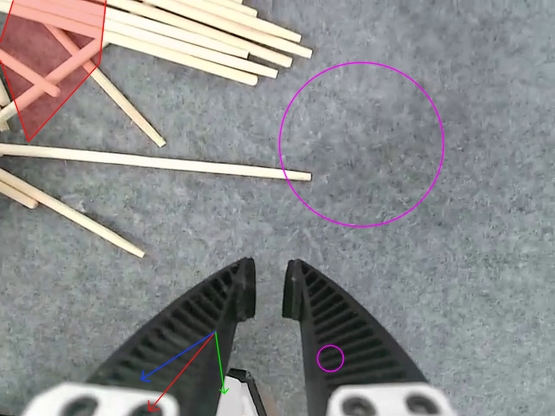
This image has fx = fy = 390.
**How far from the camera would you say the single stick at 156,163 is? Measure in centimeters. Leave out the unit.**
22.4

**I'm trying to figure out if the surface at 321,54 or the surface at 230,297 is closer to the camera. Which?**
surface at 230,297

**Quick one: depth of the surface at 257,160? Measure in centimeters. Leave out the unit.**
23.4

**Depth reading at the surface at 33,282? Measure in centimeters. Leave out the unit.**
22.9

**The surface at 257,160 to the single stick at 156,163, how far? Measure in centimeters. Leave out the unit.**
5.8

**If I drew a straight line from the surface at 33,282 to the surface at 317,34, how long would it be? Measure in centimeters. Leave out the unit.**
22.0

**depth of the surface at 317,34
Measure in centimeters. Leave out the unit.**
22.9

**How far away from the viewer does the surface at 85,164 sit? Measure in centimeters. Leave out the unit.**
22.4

